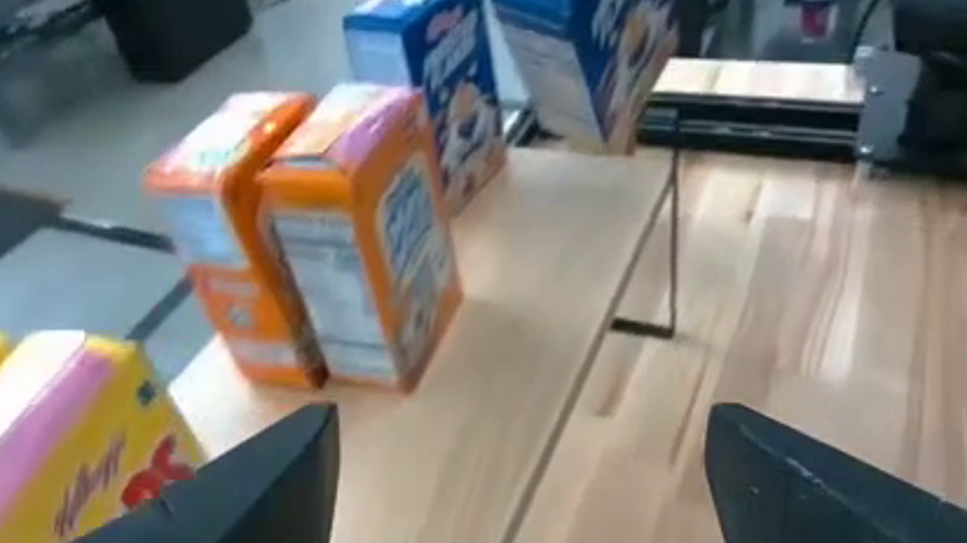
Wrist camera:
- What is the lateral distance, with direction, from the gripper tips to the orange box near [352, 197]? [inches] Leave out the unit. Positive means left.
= 2
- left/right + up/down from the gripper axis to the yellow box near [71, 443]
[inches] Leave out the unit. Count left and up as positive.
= (5, -2)
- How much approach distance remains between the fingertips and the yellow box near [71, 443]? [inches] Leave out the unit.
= 3
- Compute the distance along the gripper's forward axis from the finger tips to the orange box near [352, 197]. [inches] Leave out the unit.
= 7
